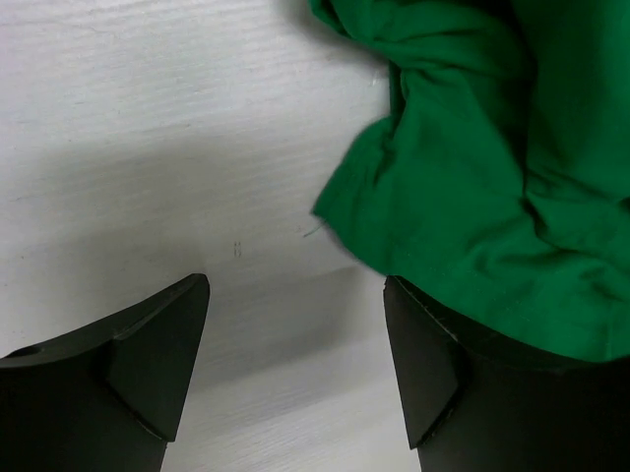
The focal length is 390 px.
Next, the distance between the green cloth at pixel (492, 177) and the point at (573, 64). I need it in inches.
It's about 2.3 inches.
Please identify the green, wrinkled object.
A piece of cloth
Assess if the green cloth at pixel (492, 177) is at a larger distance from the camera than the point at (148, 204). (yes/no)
Yes
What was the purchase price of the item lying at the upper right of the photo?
The price cannot be determined from the photo.
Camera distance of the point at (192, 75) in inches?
Around 4.8 inches.
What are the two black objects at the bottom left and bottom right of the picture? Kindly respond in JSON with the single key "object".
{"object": "gripper fingers"}
